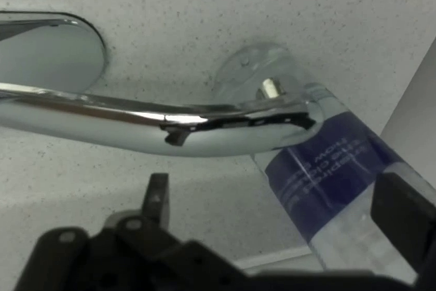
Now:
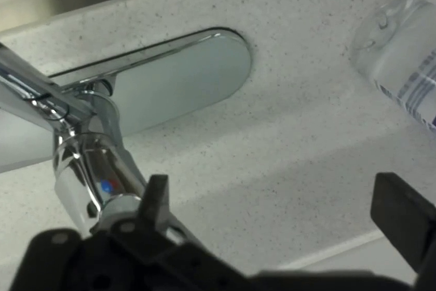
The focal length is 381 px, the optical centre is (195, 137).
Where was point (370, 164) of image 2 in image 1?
[218, 202]
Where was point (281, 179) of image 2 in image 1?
[126, 200]
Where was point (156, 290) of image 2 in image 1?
on the gripper
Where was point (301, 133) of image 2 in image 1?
[157, 156]
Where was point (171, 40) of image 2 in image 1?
[12, 12]
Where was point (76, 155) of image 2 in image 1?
out of view
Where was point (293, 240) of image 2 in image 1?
hidden
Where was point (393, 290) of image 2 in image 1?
on the gripper
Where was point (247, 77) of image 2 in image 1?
[101, 80]
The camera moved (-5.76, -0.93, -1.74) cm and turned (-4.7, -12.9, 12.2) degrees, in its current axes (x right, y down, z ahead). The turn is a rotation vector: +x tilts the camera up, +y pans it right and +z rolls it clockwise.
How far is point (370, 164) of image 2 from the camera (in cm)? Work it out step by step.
Same point in image 1: (218, 202)
Lens distortion: small
Without the rotation = (218, 202) rotated by (4.7, 12.9, -12.2) degrees = (316, 157)
Disparity in x = 316 - 370 = -54 px
Pixels from centre = 316 - 195 = 121 px
Depth = (focal length * move right - pixels from centre * move ahead) / disparity = (381 * (-5.76) - 121 * (-1.74)) / (-54) = (-2194.56 - (-210.54)) / (-54) = -1984.02 / (-54) = 36.7 cm
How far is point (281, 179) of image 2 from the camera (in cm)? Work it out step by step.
Same point in image 1: (126, 200)
Lens distortion: small
Without the rotation = (126, 200) rotated by (4.7, 12.9, -12.2) degrees = (223, 172)
Disparity in x = 223 - 281 = -58 px
Pixels from centre = 223 - 195 = 28 px
Depth = (focal length * move right - pixels from centre * move ahead) / disparity = (381 * (-5.76) - 28 * (-1.74)) / (-58) = (-2194.56 - (-48.72)) / (-58) = -2145.84 / (-58) = 37.0 cm
